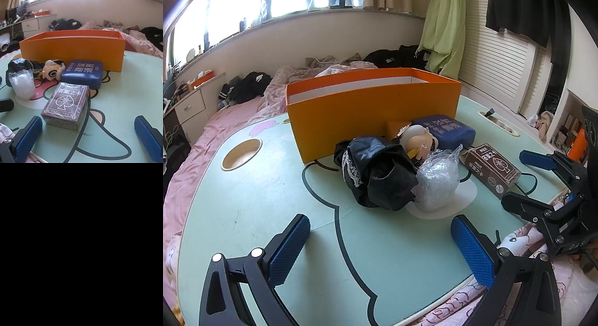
**Question:** Is distance camera to the card box near (66, 106) smaller than 14 centimeters?
[1] No [2] Yes
**Answer:** [2] Yes

**Question:** the depth at the spot at pixel (108, 96)?
[1] 15 centimeters [2] 3 centimeters [3] 5 centimeters [4] 9 centimeters
**Answer:** [1] 15 centimeters

**Question:** Work out how far the spot at pixel (50, 139) is from the camera's viewpoint.
[1] 6 centimeters [2] 10 centimeters [3] 17 centimeters [4] 3 centimeters
**Answer:** [2] 10 centimeters

**Question:** The spot at pixel (139, 129) is how far from the card box near (66, 106)?
[1] 8 centimeters [2] 15 centimeters
**Answer:** [1] 8 centimeters

